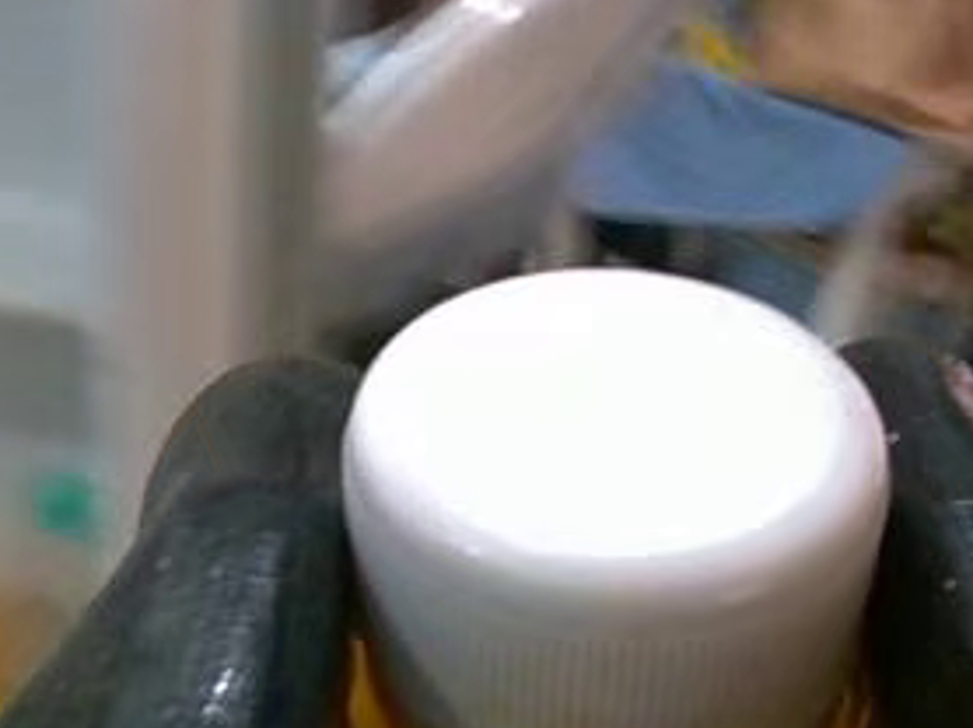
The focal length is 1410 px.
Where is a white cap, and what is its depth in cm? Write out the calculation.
Pixel: (614, 498)
Endpoints: (345, 487), (858, 615)
Span in the image = √((858 - 345)² + (615 - 487)²) = 529 px
True span ≈ 2.6 cm
Distance from the camera = focal length · true span / span in the image = 1410 · 2.6 / 529 = 6.9 cm
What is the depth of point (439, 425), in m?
0.07
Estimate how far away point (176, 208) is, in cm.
53.3
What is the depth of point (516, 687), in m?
0.07
